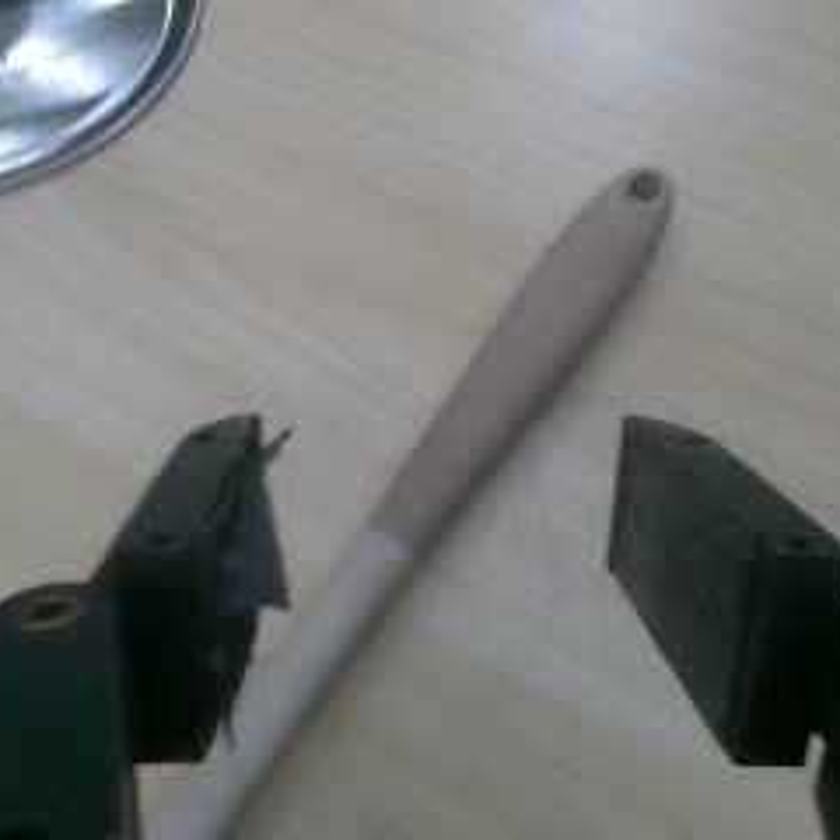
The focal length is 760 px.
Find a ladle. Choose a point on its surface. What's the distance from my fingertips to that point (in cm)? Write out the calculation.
Where the fingertips would meet: at (429, 464), depth ≈ 11.2 cm
Ladle: at (505, 372), depth ≈ 18.5 cm
Ahead = object depth − fingertip depth = 18.5 − 11.2 = 7.3 cm
Right of the fingertips ≈ 2.4 cm
Down from the fingertips ≈ -1.8 cm
Straight-line distance = √(ahead² + right² + down²) = √(7.3² + 2.4² + (-1.8)²) = 7.9 cm
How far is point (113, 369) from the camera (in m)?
0.203
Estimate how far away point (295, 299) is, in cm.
21.0
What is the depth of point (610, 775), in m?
0.165
